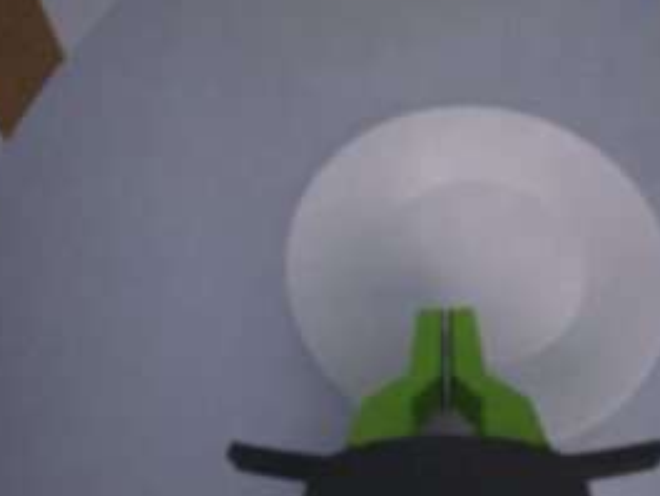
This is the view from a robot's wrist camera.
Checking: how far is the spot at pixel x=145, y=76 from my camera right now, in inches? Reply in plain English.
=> About 11.7 inches.
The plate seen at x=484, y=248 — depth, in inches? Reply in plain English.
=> About 6.9 inches from the camera.
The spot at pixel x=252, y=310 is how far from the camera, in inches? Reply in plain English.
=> 7.2 inches, roughly.
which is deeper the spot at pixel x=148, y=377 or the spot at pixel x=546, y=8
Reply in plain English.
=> I'd go with the spot at pixel x=546, y=8.
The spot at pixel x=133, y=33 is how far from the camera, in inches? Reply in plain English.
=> 13.6 inches.
